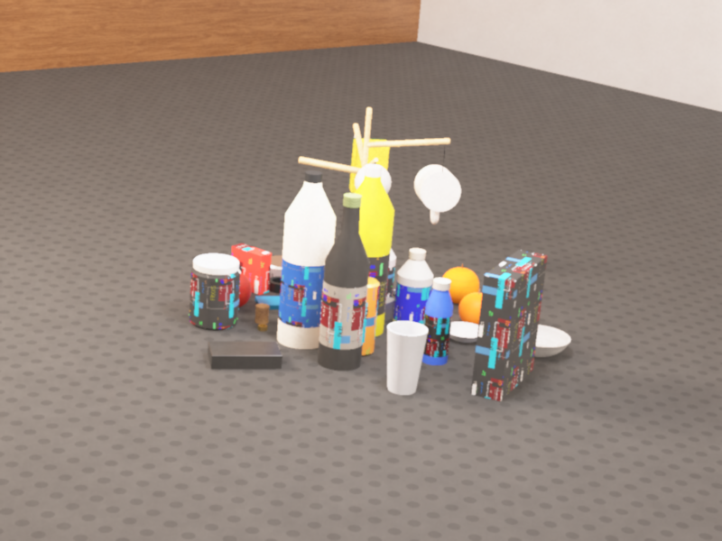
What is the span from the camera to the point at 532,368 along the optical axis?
96.22 inches

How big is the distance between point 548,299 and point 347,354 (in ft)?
2.022

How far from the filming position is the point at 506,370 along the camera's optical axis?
7.540ft

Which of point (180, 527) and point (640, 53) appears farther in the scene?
point (640, 53)

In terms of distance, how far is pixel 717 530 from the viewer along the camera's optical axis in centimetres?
193.2

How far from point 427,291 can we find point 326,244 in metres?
0.254

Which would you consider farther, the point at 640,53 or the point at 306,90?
the point at 640,53

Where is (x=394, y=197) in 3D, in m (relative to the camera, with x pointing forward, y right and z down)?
(3.484, 0.085, -0.182)

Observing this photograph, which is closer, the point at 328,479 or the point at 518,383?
the point at 328,479

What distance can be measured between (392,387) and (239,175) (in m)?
1.393

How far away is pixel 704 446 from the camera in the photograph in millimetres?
2198

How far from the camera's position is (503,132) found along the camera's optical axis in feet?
14.196

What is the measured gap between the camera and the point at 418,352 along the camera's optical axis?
2.274 meters

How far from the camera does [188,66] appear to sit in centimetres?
497.7

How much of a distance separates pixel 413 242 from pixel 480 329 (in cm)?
86.7

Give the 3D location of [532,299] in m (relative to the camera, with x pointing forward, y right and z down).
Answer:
(2.357, 0.292, 0.050)

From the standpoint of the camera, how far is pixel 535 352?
8.155 ft
